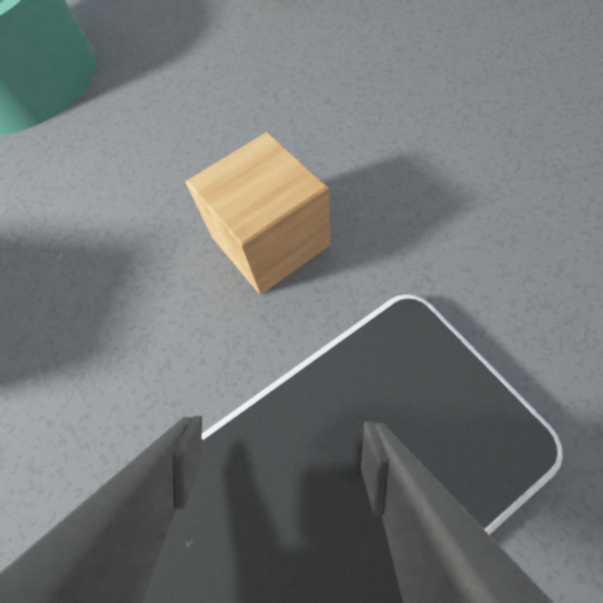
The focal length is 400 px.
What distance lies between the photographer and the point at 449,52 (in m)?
0.215

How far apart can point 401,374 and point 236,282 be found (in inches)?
2.93

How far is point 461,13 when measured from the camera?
22.9 cm

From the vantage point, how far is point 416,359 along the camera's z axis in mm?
135

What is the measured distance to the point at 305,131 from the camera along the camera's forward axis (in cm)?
19.8

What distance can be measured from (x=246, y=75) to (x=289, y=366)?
16.8 centimetres

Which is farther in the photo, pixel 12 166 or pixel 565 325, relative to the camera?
pixel 12 166

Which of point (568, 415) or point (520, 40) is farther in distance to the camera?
point (520, 40)

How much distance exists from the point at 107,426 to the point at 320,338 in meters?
0.083

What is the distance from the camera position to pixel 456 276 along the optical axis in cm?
15.7

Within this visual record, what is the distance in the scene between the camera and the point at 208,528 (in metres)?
0.119

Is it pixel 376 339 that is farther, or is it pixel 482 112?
pixel 482 112

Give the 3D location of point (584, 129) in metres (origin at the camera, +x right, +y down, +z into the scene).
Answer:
(0.130, -0.079, 0.184)

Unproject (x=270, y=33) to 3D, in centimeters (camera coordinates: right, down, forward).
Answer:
(-1.8, -15.7, 23.5)

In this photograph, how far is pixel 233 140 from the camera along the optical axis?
0.199 meters

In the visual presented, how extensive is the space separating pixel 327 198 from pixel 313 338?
0.051 meters

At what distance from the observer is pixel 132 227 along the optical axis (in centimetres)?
18.1

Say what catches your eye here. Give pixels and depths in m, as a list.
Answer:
- cube (264, 210): 0.133 m
- phone (307, 479): 0.122 m
